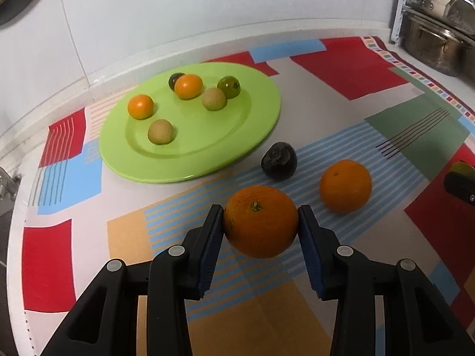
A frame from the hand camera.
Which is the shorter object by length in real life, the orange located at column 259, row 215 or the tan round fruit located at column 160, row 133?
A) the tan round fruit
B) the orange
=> A) the tan round fruit
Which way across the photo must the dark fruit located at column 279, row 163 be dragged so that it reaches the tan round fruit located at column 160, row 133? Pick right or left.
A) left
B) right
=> A) left
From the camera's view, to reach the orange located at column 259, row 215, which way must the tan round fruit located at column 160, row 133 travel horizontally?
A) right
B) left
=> A) right
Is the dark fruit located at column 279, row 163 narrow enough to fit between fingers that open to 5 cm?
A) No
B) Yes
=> B) Yes
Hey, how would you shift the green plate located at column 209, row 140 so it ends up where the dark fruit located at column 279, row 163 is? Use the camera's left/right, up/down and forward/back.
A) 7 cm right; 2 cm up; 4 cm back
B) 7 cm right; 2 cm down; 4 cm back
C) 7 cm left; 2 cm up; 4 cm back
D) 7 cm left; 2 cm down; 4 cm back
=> B) 7 cm right; 2 cm down; 4 cm back
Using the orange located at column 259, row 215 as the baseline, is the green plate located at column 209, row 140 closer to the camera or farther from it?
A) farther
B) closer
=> A) farther
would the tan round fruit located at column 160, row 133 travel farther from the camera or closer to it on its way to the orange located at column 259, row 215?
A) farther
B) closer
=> B) closer
